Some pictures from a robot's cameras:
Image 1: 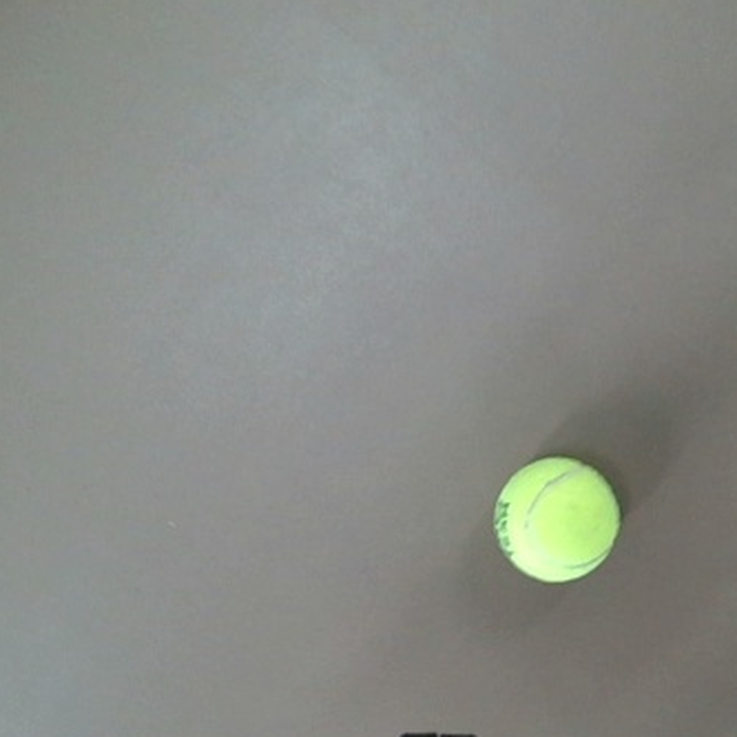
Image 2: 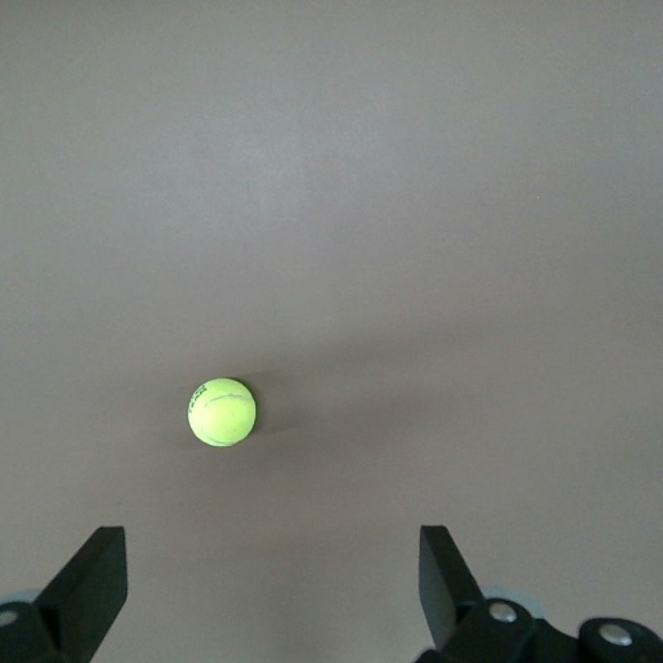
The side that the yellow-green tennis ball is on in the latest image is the left.
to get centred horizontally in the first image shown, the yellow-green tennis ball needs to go left.
